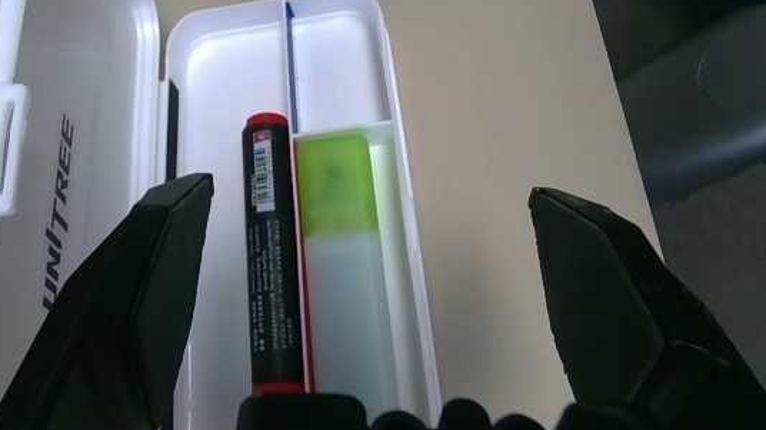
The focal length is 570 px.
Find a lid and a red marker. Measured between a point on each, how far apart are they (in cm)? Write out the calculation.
Lid: pixel (49, 193), depth ~ 14.6 cm
Red marker: pixel (270, 279), depth ~ 18.4 cm
Difference in the image plane ~ 6.1 cm
Depth difference = 18.4 - 14.6 = 3.8 cm
Distance = sqrt(difference in the image plane**2 + depth difference**2) = sqrt(6.1**2 + 3.8**2) = 7.2 cm
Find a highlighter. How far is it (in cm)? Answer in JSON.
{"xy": [342, 265], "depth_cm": 18.6}
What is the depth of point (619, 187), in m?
0.192
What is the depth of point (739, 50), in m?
0.332
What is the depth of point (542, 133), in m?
0.204
